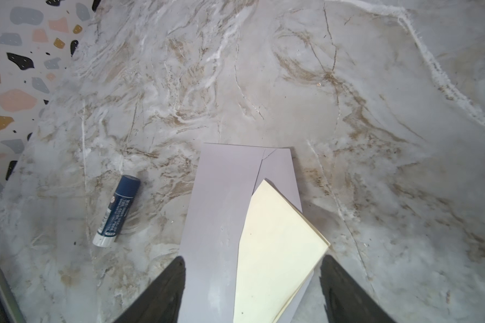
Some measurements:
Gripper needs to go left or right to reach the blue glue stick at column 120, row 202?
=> Left, as far as I can tell.
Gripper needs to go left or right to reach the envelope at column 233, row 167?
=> Left, as far as I can tell.
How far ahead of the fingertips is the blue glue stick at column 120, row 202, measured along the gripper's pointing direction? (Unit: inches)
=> 6.0 inches or so.
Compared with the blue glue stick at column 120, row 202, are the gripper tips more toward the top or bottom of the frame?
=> The gripper tips are nearer the bottom of the frame than the blue glue stick at column 120, row 202.
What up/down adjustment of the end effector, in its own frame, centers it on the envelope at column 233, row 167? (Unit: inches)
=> It's 1.1 inches down.
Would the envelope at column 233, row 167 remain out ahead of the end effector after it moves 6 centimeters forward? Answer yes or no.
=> yes
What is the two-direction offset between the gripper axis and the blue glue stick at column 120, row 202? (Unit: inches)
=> Move 7.5 inches left and 3.3 inches down.
